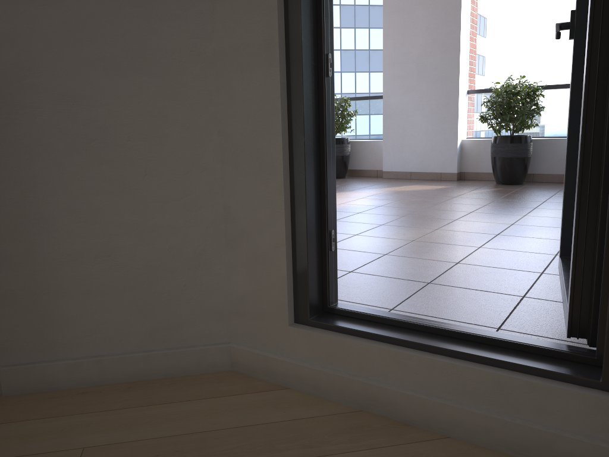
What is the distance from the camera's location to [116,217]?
1634mm

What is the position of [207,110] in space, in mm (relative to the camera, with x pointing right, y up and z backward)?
(-299, 363, -1630)

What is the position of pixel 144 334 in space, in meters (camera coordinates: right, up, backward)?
(-0.52, -0.35, -1.72)

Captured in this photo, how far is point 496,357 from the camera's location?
1.32 metres

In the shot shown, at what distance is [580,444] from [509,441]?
158 millimetres

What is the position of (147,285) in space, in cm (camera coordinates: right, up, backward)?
(-50, -18, -169)

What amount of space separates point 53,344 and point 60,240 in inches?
13.3

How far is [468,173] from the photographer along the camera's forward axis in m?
6.56

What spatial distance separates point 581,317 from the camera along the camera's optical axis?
135cm

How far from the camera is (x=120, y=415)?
152 centimetres

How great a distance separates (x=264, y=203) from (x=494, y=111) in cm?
491

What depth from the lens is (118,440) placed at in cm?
140

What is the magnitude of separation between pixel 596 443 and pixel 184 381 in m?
1.17

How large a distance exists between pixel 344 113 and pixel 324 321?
573cm

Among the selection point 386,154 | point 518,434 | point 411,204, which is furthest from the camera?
point 386,154

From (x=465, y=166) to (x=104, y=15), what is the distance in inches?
223

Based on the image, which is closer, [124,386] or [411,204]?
[124,386]

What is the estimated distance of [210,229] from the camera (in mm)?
1698

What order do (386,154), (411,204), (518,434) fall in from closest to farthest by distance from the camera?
1. (518,434)
2. (411,204)
3. (386,154)

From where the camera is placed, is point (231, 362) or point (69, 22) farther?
point (231, 362)

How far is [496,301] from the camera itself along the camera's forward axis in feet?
6.89

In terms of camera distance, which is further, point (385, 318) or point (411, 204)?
point (411, 204)

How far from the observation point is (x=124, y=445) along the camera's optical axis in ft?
4.50
